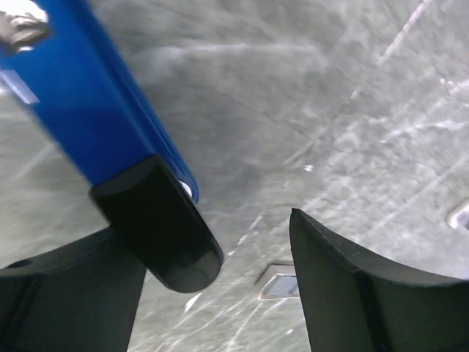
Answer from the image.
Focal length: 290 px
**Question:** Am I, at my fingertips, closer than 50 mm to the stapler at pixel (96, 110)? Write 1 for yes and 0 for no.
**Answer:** 0

